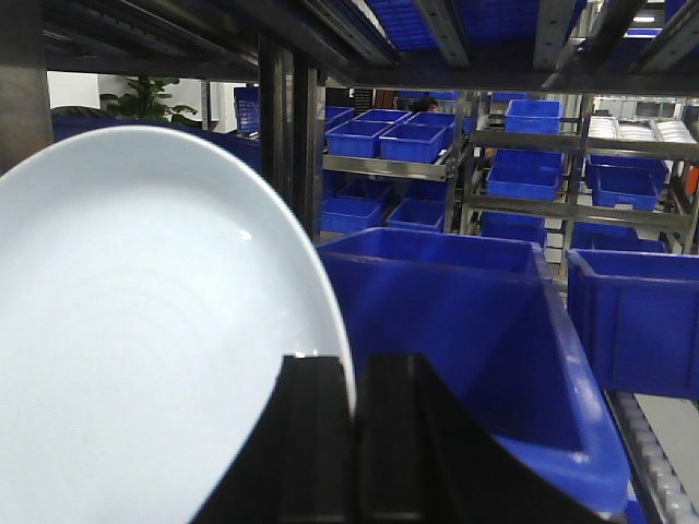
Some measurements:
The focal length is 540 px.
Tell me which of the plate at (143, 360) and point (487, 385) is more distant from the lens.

point (487, 385)

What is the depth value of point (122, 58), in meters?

0.984

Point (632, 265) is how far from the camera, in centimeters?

98.5

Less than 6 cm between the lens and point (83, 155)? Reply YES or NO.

NO.

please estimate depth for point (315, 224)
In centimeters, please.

93.5

